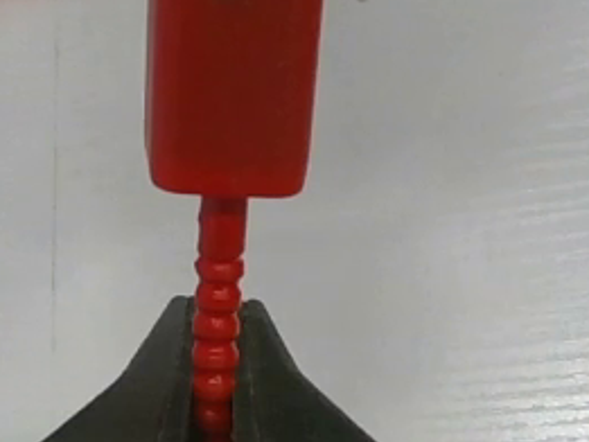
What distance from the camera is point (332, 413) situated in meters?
0.10

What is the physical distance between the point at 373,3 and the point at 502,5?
0.04 meters

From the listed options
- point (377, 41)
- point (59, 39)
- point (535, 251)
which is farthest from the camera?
point (59, 39)

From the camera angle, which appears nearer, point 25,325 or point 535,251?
point 535,251

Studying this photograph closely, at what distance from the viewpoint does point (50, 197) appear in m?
0.26

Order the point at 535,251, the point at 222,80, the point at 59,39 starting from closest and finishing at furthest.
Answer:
the point at 222,80 → the point at 535,251 → the point at 59,39

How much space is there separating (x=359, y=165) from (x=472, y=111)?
33 mm

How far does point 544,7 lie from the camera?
23.8 centimetres

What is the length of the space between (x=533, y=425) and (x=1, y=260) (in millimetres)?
157

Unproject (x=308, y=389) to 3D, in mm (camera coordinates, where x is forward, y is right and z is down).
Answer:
(103, 1, 19)

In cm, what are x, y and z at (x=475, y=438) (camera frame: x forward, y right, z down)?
(21.2, 4.2, 5.1)

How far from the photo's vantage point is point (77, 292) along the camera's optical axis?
25.0 centimetres

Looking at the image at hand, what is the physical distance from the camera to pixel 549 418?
0.685 feet

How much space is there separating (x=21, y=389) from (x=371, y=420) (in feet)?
0.33

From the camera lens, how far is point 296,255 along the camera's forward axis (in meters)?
0.24

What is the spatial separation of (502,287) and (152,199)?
0.328 feet

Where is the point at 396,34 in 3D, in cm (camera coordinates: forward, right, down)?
(24.7, 2.8, -5.2)

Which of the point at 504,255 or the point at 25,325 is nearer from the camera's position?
the point at 504,255

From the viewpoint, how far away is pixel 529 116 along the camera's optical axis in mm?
231

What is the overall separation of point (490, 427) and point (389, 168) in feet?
0.23

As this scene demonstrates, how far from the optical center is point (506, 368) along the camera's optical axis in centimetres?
21.4

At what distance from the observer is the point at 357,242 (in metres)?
0.23

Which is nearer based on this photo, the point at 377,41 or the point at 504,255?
the point at 504,255
